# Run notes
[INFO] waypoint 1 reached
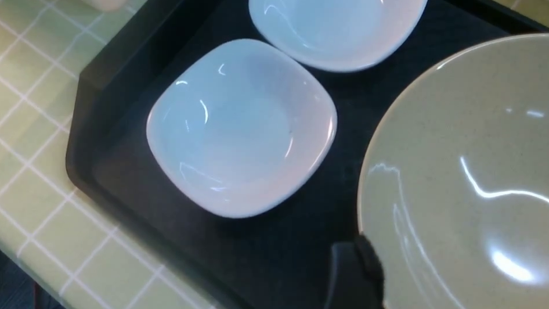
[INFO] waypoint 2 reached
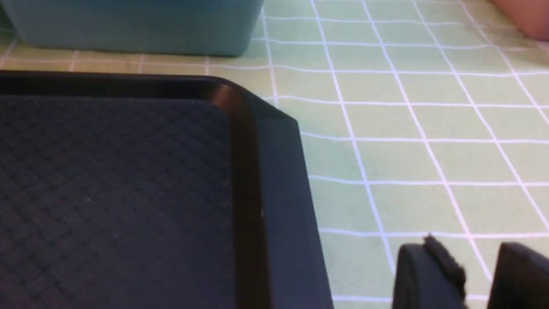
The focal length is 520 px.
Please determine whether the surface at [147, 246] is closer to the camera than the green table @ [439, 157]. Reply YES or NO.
YES
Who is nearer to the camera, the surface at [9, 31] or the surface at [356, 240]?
The surface at [356, 240]
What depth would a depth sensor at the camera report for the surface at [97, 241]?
0.239 meters
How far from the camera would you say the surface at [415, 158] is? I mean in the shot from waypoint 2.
0.323 meters
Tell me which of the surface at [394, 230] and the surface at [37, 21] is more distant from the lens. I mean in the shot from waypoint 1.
The surface at [37, 21]
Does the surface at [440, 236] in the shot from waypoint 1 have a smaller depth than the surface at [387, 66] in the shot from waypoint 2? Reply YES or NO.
YES
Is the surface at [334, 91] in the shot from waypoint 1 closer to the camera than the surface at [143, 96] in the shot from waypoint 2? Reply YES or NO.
NO
